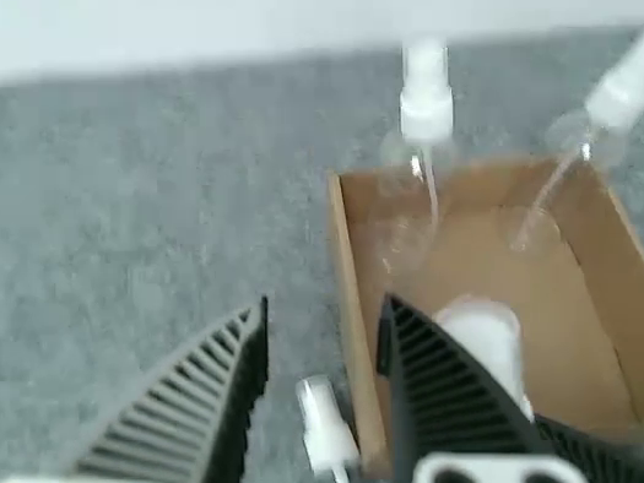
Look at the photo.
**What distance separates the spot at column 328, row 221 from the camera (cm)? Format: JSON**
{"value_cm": 33}

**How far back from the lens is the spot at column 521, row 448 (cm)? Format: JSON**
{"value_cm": 8}

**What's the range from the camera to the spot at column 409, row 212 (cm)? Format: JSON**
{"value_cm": 34}

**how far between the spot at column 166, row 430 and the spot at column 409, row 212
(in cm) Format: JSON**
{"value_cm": 27}

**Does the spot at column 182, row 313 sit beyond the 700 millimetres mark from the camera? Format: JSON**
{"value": false}

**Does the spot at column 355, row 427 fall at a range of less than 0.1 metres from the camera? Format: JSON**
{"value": false}

